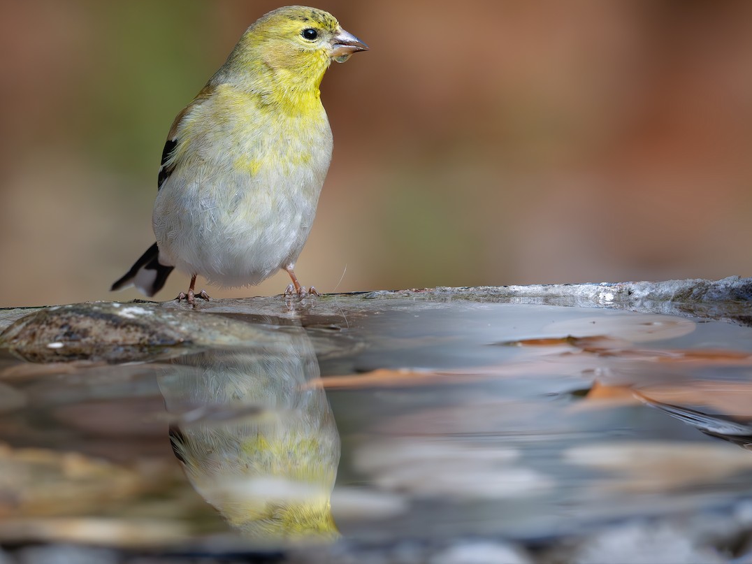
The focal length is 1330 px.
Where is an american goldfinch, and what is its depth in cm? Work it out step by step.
Pixel: (247, 158)
Edge pixels: (179, 300), (317, 10)
Apparent size = √((317 − 179)² + (300 − 10)²) = 321 px
Actual size ≈ 10.3 cm
Depth = focal length × actual size / apparent size = 1330 × 10.3 / 321 = 42.7 cm
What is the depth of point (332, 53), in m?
0.444
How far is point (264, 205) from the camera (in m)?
0.417
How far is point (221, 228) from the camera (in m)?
0.419
